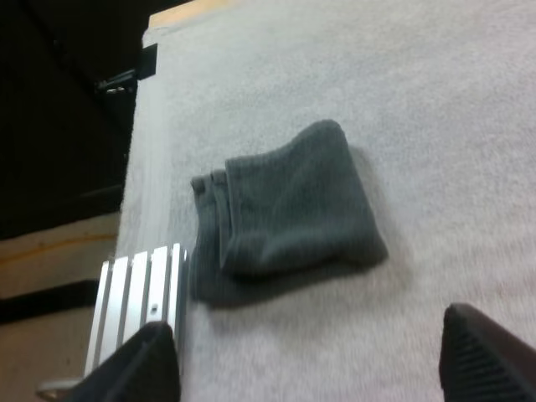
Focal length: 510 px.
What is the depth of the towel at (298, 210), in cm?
42.4
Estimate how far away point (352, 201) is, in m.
0.394
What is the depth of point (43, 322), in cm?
130.9
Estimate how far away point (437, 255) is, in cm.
37.5
